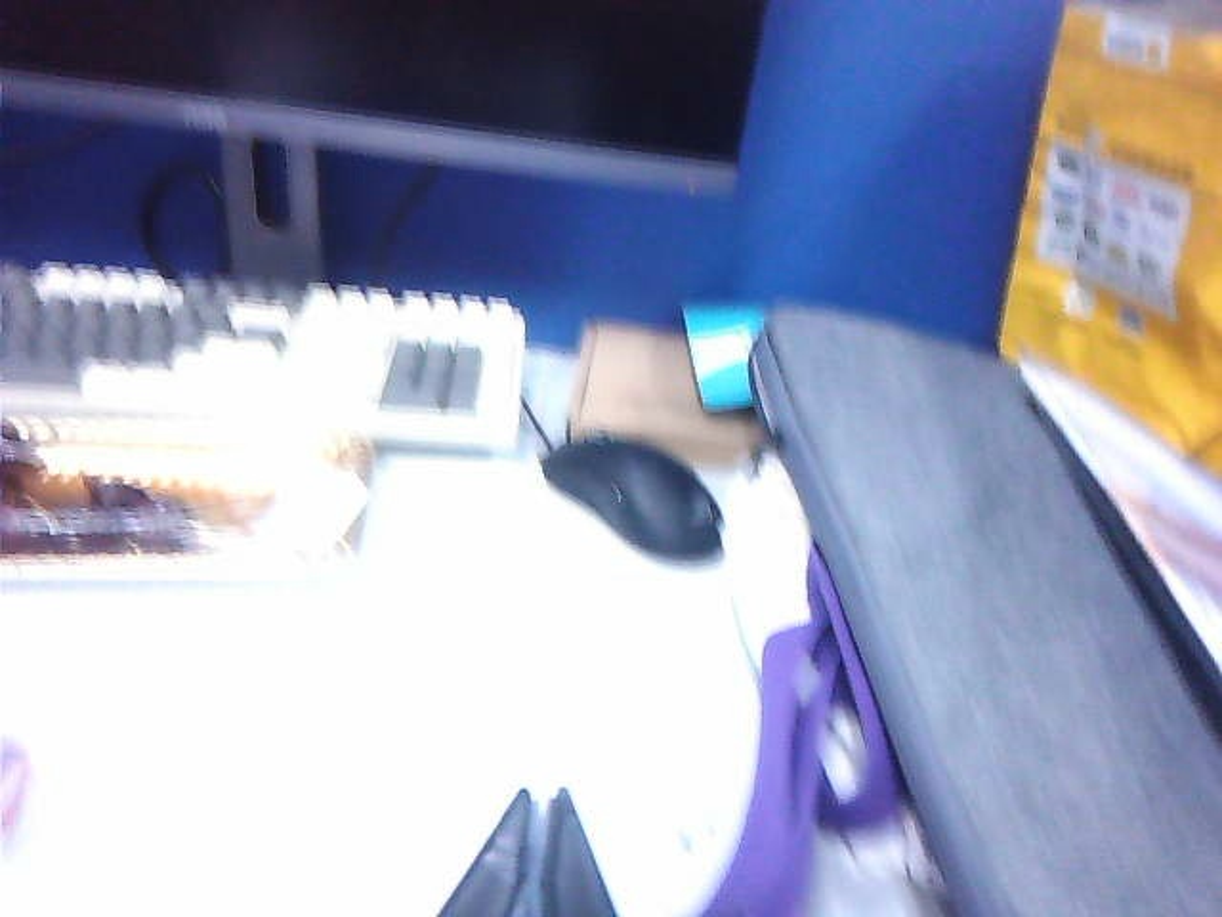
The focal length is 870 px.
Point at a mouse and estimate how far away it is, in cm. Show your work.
Pixel: (634, 497)
Endpoints: (614, 531), (670, 456)
Span in the image = √((670 − 614)² + (531 − 456)²) = 94 px
True span ≈ 5.5 cm
Distance = focal length × true span ÷ span in the image = 870 × 5.5 ÷ 94 = 50.9 cm
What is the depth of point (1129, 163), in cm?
53.0
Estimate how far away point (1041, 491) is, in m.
0.386
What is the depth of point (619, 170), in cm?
51.4
